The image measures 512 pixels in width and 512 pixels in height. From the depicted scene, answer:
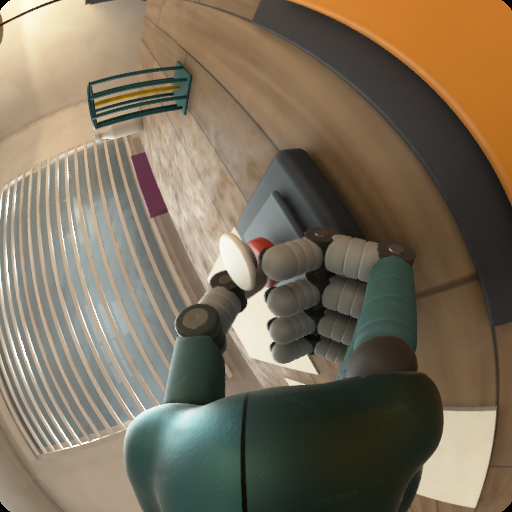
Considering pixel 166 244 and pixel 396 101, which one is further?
pixel 166 244

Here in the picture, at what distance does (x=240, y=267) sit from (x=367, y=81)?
11.2 centimetres

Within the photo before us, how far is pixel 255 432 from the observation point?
0.025 m

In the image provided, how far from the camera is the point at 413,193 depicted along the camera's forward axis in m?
0.087

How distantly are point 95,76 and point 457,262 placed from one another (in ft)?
9.735

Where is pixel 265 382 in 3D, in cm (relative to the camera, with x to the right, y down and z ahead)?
(2.5, 33.2, 49.5)

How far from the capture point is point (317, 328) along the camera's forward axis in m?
0.114

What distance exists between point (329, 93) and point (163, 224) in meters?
1.416

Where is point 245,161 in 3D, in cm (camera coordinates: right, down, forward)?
(-1.0, -9.4, 20.0)

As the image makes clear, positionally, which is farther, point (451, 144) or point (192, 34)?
point (192, 34)

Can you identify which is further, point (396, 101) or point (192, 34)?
point (192, 34)

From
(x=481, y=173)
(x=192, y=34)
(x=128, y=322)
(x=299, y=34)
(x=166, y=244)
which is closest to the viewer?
(x=481, y=173)

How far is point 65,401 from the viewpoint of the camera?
63.2 cm

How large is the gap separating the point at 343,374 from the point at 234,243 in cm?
6.5

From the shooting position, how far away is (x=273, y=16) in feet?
0.265

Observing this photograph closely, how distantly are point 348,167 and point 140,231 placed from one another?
1258 mm

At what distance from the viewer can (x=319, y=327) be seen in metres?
0.111

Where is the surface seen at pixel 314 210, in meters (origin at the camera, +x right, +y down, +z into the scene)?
(0.034, -0.026, 0.118)

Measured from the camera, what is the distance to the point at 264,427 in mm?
25

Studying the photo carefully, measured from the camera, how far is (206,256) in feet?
1.479

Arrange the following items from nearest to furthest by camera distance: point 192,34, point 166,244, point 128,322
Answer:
point 192,34
point 128,322
point 166,244

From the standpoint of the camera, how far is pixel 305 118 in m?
0.122

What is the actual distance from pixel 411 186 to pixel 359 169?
3.3 cm
